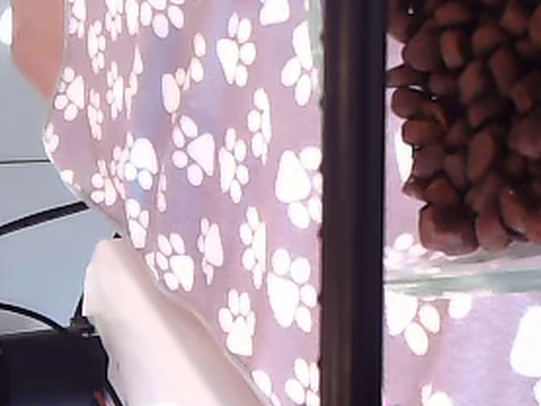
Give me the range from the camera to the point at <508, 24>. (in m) 0.182 metres
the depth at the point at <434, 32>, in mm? 195 millimetres
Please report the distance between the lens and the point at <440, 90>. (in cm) 19.6 centimetres
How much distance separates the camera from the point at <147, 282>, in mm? 517 millimetres
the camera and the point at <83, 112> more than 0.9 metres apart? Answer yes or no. no
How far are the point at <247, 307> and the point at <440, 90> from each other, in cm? 22.5 centimetres
